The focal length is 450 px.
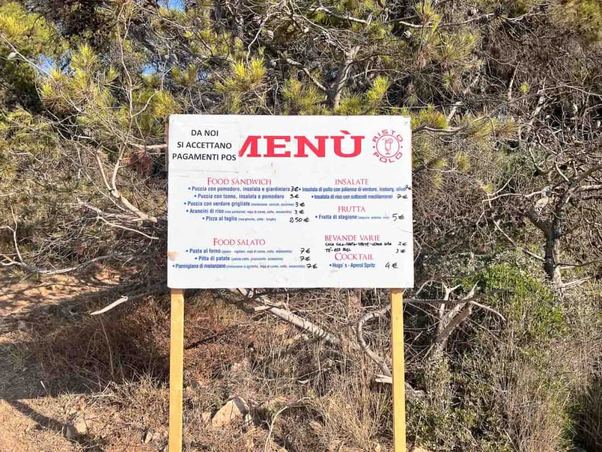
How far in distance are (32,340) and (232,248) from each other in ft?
11.0

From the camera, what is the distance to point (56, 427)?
11.8ft

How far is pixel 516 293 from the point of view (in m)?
4.02

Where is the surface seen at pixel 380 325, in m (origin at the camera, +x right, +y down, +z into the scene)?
(0.70, 0.88, 3.97)

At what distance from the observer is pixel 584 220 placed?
514cm

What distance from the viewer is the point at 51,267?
4992 mm

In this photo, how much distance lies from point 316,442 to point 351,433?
0.87 ft

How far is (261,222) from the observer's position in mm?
2768

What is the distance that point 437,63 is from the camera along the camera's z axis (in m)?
4.02

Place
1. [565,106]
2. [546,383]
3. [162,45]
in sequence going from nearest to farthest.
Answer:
[546,383], [162,45], [565,106]

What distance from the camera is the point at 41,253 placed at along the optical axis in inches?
181

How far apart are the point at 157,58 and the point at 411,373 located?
415 cm

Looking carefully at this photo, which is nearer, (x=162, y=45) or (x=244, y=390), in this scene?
(x=244, y=390)

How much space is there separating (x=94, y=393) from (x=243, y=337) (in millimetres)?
1369

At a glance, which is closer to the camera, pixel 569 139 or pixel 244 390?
pixel 244 390

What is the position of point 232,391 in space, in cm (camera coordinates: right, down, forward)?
(-57, 138, 375)

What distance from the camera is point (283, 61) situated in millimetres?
4625

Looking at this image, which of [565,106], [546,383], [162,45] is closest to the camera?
[546,383]

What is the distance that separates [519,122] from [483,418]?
269cm

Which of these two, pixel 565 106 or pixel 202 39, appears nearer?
pixel 202 39

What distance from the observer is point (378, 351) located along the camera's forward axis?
12.6 ft

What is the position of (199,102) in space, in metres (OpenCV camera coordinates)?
(-0.97, -1.18, 4.30)

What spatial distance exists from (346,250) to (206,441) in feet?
5.93
